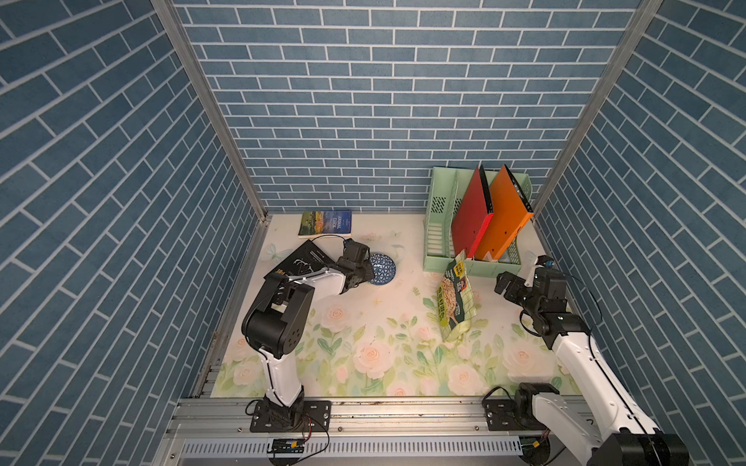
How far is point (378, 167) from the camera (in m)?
1.092
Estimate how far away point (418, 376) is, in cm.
81.9
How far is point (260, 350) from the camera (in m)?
0.533
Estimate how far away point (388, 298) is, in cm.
97.9
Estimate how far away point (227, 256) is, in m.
1.012
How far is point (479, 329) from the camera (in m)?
0.910
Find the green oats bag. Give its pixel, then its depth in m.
(456, 310), 0.810 m
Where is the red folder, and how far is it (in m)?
(470, 223), 0.832 m
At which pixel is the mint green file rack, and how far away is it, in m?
(447, 187), 1.064 m
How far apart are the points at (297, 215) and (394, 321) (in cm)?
63.3
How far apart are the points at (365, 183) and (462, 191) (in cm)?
38.0
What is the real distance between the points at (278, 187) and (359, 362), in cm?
75.2
